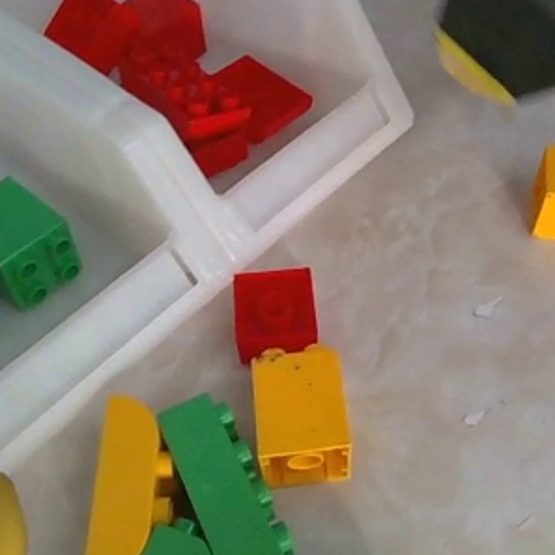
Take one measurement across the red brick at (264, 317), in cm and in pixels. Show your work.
Actual size ≈ 3.1 cm
Edges: (235, 320), (315, 312)
Size in pixels = sqrt((315 - 235)^2 + (320 - 312)^2) = 80 px
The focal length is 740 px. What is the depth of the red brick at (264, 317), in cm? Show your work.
Depth = focal length * actual size / size in pixels = 740 * 3.1 / 80 = 28.7 cm
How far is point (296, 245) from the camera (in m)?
0.34
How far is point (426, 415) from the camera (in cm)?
29.2
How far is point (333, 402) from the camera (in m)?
0.26
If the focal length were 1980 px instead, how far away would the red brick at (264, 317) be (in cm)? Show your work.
Depth = focal length * actual size / size in pixels = 1980 * 3.1 / 80 = 76.7 cm
